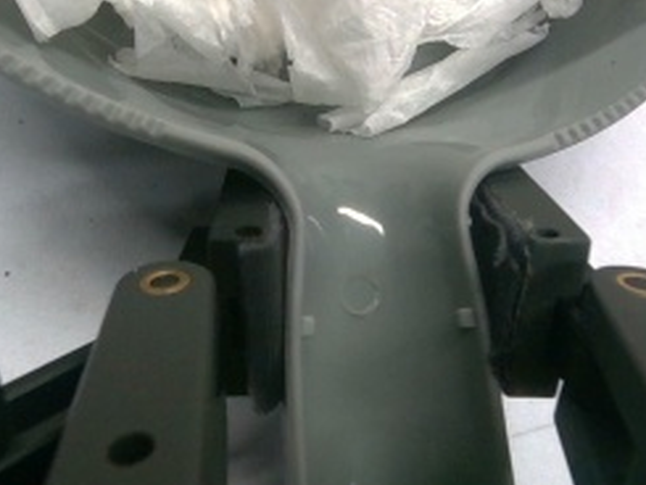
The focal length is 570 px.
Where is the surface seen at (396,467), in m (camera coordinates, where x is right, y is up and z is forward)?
(0.010, -0.029, 0.074)

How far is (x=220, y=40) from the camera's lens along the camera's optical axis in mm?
100

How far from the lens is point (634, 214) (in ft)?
0.458

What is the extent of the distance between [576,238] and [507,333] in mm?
16

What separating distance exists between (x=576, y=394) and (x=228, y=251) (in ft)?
0.165

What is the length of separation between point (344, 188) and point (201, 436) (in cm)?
5.1

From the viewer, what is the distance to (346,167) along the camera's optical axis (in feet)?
0.319

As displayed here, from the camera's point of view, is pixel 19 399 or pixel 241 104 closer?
pixel 19 399

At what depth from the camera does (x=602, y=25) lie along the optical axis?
113mm

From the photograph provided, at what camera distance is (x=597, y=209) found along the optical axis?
13.7cm

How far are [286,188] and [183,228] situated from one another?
34mm

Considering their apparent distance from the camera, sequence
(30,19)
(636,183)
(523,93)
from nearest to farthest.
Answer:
(30,19) < (523,93) < (636,183)

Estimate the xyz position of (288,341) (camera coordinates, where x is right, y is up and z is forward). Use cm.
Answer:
(-0.5, -1.4, 8.0)

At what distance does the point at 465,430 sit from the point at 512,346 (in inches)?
0.54

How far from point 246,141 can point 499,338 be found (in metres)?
0.051

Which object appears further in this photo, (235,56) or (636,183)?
(636,183)

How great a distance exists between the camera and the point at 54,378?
0.069 m

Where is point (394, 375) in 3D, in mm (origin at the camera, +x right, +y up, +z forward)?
(10, -19, 79)

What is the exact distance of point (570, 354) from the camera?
77 millimetres

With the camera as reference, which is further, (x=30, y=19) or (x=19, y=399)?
(x=30, y=19)

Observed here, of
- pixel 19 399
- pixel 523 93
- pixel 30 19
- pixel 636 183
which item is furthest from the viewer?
pixel 636 183

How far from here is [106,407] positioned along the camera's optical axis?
55mm

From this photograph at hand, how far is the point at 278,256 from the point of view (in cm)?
7.9
